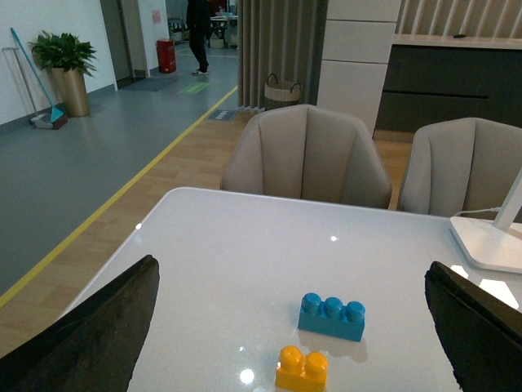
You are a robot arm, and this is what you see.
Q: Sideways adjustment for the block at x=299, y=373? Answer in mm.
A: 39 mm to the right
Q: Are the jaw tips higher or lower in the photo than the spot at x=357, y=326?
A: Higher
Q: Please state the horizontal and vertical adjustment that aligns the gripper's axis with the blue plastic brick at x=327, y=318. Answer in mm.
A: 88 mm to the right, 309 mm down
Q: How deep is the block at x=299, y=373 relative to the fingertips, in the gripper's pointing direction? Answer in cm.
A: Roughly 15.6 cm
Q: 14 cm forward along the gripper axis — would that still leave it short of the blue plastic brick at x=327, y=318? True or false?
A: True
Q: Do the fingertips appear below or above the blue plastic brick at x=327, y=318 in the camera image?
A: Above
